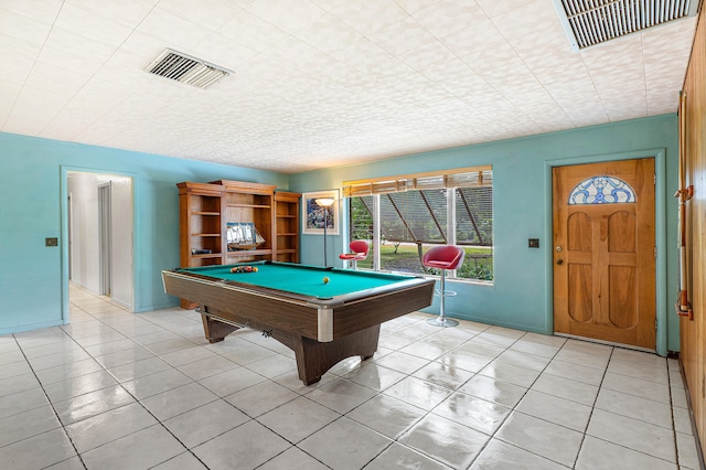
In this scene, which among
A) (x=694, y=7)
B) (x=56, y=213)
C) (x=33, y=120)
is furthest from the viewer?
(x=56, y=213)

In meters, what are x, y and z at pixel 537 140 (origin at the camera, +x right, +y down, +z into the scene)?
(2.32, -1.18, 4.42)

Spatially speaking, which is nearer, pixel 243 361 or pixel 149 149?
pixel 243 361

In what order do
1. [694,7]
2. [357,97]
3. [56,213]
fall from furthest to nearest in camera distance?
1. [56,213]
2. [357,97]
3. [694,7]

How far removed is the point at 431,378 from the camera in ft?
10.0

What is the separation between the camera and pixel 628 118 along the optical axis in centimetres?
377

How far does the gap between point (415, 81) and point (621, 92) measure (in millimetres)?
1845

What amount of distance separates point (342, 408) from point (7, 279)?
4.67 metres

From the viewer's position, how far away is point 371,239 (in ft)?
20.8

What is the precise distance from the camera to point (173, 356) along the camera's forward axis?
358 centimetres

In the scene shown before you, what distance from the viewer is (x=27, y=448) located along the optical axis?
2090 mm

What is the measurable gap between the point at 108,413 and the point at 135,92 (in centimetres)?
255

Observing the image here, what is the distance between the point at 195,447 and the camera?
210 cm

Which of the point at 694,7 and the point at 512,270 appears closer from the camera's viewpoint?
the point at 694,7

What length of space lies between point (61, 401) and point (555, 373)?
406 centimetres

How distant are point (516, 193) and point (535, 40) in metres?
2.63

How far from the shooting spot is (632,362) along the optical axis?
3.44 m

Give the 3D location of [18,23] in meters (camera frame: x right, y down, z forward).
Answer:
(-1.91, -1.20, 2.01)

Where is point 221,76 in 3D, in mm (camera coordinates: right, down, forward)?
(-1017, -1222, 2721)

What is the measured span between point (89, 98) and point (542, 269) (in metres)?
5.16

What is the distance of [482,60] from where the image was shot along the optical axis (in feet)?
8.19

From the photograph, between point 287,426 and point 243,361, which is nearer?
point 287,426

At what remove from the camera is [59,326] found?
4734mm
